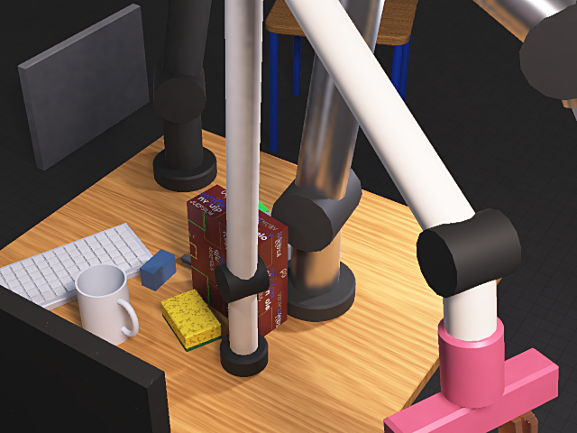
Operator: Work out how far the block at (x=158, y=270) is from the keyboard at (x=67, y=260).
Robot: 17 centimeters
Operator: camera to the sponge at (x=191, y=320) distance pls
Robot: 143 centimeters
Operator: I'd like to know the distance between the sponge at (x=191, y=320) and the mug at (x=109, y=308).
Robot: 13 centimeters
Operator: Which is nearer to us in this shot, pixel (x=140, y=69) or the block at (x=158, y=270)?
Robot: The block at (x=158, y=270)
